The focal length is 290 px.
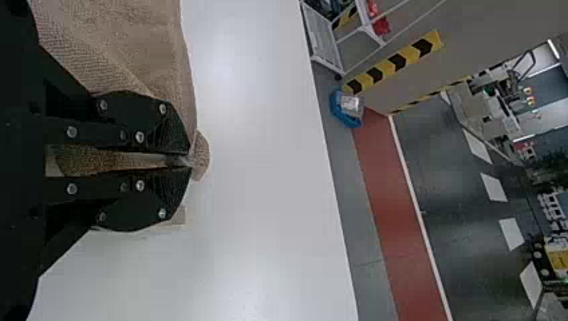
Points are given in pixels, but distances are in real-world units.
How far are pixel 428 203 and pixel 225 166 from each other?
10.314 feet

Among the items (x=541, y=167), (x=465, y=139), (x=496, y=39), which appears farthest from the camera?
(x=541, y=167)

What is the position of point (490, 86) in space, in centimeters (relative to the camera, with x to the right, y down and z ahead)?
(549.2, -198.4, 781.2)

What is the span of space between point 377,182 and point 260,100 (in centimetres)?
211.3

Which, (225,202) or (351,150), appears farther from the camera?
(351,150)

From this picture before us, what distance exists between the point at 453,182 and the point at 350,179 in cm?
272.4

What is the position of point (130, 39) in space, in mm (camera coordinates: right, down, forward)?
(-144, -109, 263)

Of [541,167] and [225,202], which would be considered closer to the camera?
[225,202]

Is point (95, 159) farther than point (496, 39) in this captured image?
No

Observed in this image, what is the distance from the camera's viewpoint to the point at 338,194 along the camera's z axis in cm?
188.1

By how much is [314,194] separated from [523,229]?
9.047 meters

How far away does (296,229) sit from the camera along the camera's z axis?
1.131ft

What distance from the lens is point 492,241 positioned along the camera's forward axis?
4515 mm

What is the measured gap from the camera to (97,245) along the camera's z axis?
7.99 inches

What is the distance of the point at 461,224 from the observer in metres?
3.633

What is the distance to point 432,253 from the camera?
8.718 ft

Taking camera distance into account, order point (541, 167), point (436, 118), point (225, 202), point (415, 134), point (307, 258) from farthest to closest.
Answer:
point (541, 167) > point (436, 118) > point (415, 134) > point (307, 258) > point (225, 202)

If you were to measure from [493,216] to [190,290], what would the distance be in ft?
20.787

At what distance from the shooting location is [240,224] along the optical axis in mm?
292

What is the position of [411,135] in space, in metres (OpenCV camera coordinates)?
(1.445, -0.276, 3.393)

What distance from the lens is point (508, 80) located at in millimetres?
8918

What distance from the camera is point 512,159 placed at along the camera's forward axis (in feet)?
33.831

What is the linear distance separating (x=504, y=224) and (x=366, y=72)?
5387mm
